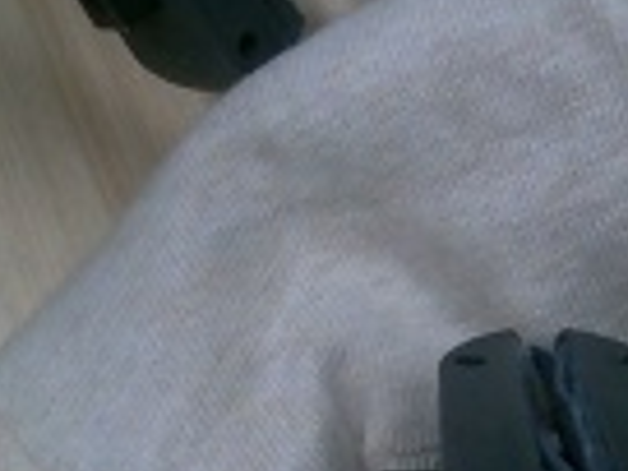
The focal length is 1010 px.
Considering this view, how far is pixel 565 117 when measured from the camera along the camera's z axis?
9.6 centimetres

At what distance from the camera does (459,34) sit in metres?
0.098

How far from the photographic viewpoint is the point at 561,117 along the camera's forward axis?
96mm

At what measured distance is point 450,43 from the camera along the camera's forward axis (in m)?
0.098

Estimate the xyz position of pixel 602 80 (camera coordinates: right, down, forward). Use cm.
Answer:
(2.8, -1.5, 9.5)

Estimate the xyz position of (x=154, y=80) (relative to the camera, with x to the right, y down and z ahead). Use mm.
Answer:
(-23, -23, 161)

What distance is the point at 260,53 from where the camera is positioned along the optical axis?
0.115 metres

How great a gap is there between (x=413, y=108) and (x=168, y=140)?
0.063 metres

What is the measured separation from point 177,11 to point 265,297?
0.036m

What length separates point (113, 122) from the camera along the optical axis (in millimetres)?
158

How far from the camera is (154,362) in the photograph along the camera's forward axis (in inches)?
4.15

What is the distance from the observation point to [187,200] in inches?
4.23

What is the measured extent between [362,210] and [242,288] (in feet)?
0.049

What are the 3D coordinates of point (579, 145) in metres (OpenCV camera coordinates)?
(0.026, -0.009, 0.095)

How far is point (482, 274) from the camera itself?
3.85 inches

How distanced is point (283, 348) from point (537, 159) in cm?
3.1
